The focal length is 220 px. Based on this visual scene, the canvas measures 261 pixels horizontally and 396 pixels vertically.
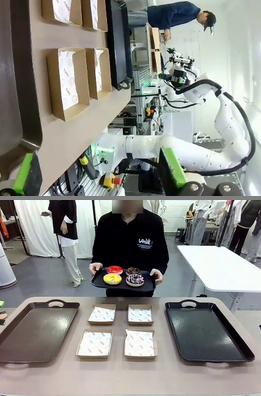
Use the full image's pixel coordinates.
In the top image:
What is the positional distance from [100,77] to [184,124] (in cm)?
227.2

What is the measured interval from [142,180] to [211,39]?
3.029 m

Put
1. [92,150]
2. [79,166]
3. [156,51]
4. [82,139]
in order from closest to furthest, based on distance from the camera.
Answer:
1. [82,139]
2. [79,166]
3. [92,150]
4. [156,51]

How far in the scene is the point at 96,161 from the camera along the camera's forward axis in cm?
95.8

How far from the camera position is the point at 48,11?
384 mm

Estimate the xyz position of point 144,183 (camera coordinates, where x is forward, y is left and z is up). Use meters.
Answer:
(3.018, -0.219, -1.211)

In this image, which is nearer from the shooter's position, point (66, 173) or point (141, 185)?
point (66, 173)

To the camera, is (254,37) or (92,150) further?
(254,37)

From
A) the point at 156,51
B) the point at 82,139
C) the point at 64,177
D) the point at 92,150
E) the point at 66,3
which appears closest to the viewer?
the point at 66,3

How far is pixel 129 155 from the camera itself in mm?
1029

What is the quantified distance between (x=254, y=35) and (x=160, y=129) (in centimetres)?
232.9

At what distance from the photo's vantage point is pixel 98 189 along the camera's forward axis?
1.029 meters

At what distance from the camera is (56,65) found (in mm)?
404

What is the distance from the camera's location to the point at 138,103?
2.530 m

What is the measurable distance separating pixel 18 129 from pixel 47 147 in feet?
0.319

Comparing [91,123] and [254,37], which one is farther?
[254,37]

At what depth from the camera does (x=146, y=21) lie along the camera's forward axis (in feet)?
6.994

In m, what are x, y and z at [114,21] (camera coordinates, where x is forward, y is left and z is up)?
(0.842, 0.060, 0.305)

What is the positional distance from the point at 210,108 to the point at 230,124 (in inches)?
117.11

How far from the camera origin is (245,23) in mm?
3579

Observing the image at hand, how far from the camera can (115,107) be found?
861 mm

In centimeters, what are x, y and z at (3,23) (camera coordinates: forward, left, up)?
(27.8, 18.7, 10.9)

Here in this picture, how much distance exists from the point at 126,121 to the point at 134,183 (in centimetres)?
122.3
